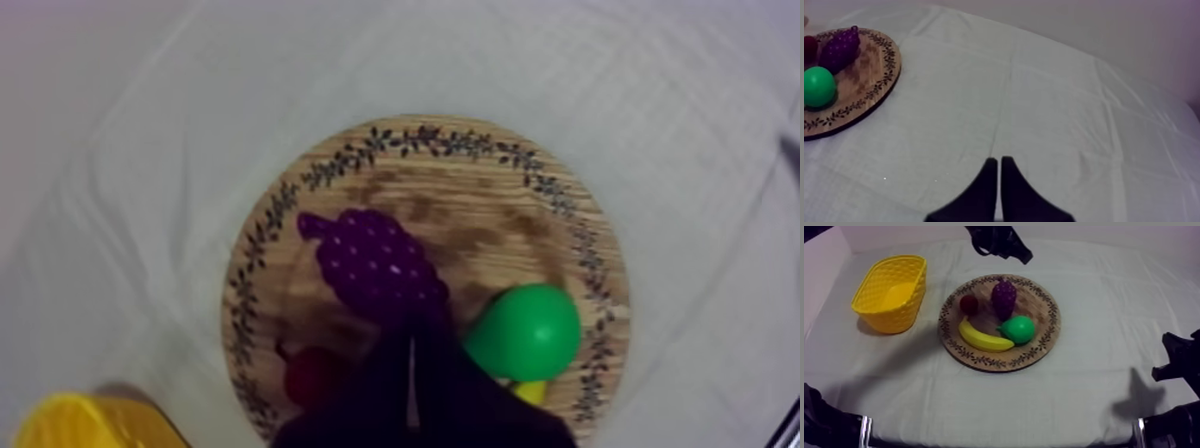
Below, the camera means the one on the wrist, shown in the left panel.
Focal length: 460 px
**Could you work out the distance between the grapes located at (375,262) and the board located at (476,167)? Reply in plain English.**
Roughly 112 mm in a straight line.

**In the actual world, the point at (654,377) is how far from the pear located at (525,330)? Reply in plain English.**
They're about 142 mm apart.

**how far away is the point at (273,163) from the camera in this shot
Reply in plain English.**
Looks like 384 mm.

